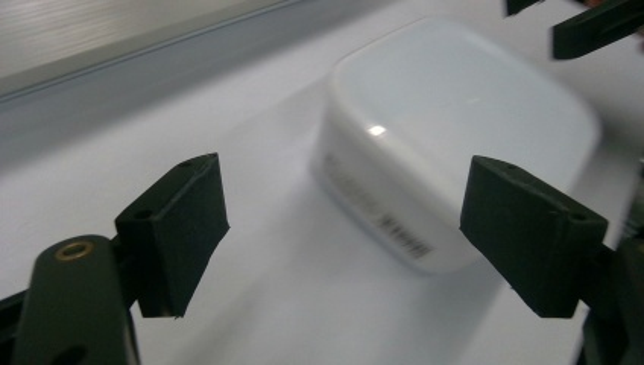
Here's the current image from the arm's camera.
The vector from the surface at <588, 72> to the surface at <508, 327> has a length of 325 mm.
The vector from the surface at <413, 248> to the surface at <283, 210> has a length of 73 mm.
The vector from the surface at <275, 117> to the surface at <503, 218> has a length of 157 mm.
